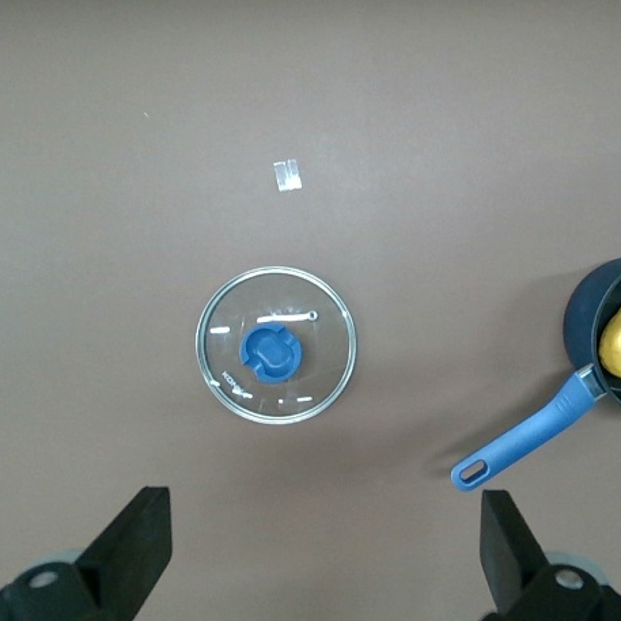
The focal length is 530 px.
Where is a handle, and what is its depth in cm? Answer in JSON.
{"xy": [582, 390], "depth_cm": 50.7}
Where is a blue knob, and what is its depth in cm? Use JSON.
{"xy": [271, 352], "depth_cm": 52.2}
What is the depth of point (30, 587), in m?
0.101
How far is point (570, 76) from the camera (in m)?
0.562
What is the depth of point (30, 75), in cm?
54.0
